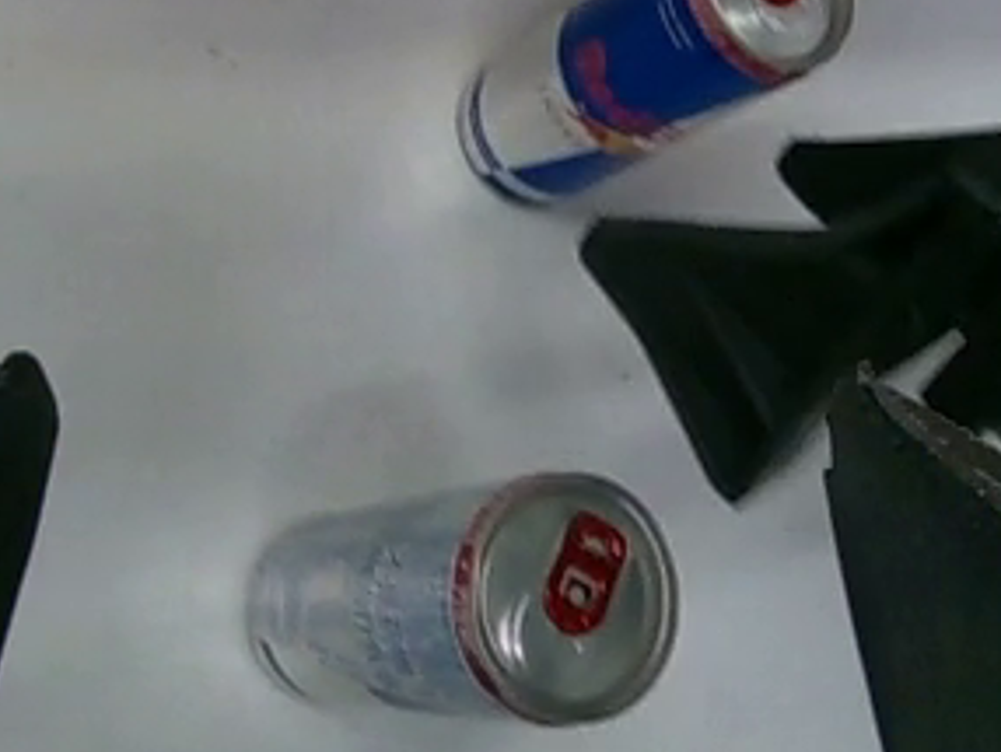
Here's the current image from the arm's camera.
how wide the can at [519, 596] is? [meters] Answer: 0.046 meters
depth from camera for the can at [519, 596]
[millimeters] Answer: 278 millimeters
